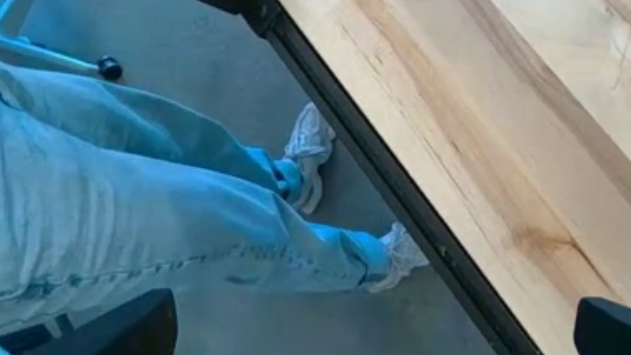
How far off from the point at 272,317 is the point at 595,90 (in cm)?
120.4

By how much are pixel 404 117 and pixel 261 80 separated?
1.12 metres

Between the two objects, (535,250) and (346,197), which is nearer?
(535,250)

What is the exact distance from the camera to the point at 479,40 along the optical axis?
304 millimetres

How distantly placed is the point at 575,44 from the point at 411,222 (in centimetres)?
13.0

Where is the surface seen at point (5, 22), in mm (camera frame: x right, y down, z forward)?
(-961, -479, 1764)

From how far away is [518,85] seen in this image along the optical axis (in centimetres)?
29.4

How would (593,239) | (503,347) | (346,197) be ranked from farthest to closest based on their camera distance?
1. (346,197)
2. (503,347)
3. (593,239)

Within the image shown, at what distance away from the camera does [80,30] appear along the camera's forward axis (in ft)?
5.83

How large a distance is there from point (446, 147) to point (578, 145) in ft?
0.23

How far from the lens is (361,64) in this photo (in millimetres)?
342

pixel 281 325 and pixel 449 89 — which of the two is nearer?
pixel 449 89

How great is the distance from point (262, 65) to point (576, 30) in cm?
118.0

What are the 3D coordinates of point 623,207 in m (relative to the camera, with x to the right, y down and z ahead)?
(0.156, 0.015, 0.267)

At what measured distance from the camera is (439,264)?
317 mm

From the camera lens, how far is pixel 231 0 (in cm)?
35.8

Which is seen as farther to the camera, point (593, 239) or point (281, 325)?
point (281, 325)

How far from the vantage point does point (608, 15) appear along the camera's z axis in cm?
27.1

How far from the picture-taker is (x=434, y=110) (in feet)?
1.04

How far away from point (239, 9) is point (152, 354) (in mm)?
311

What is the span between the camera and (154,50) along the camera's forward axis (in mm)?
1610

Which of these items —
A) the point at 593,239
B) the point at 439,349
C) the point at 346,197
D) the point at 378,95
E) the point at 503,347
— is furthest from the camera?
the point at 346,197

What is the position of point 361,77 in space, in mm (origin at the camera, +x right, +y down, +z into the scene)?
(29, -61, 342)
